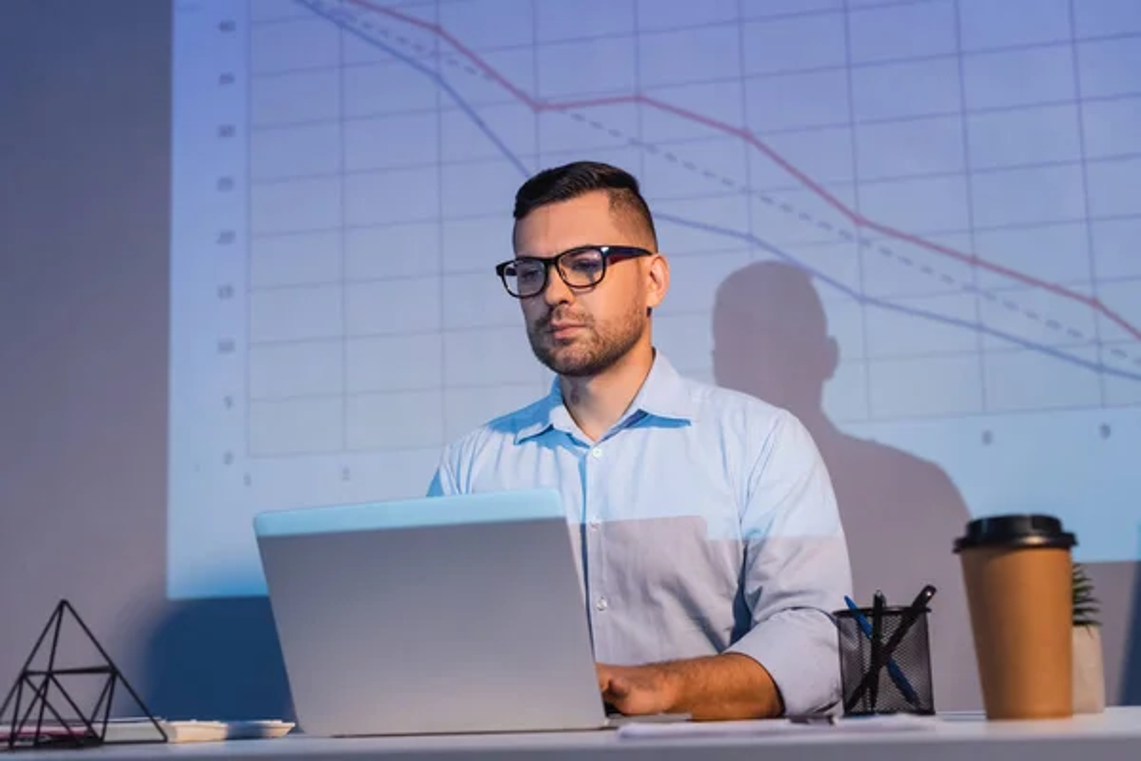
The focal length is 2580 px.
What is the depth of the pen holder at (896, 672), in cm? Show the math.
Edge pixels: (884, 609), (883, 714)
Real span parallel to the image plane ≈ 10.1 cm
Span in the image = √((884 − 883)² + (714 − 609)²) = 105 px
Distance from the camera = focal length × real span / span in the image = 2580 × 10.1 / 105 = 248.2 cm
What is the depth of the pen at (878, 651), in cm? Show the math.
Edge pixels: (880, 589), (876, 712)
Real span parallel to the image plane ≈ 11.7 cm
Span in the image = √((880 − 876)² + (712 − 589)²) = 123 px
Distance from the camera = focal length × real span / span in the image = 2580 × 11.7 / 123 = 245.4 cm
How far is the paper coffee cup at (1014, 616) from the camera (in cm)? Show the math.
Edge pixels: (1014, 514), (1014, 720)
Real span parallel to the image plane ≈ 17.3 cm
Span in the image = 720 − 514 = 206 px
Distance from the camera = focal length × real span / span in the image = 2580 × 17.3 / 206 = 216.7 cm
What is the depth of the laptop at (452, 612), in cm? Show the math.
Edge pixels: (272, 612), (587, 612)
Real span parallel to the image plane ≈ 27.4 cm
Span in the image = 587 − 272 = 315 px
Distance from the camera = focal length × real span / span in the image = 2580 × 27.4 / 315 = 224.4 cm
